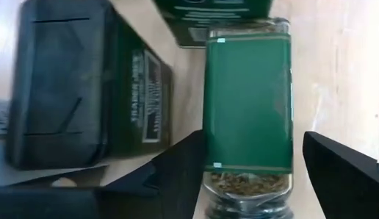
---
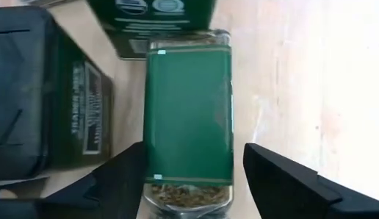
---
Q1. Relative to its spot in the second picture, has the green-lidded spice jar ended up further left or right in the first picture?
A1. right

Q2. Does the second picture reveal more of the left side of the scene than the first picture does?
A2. no

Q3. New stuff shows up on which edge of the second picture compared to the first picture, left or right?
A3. right

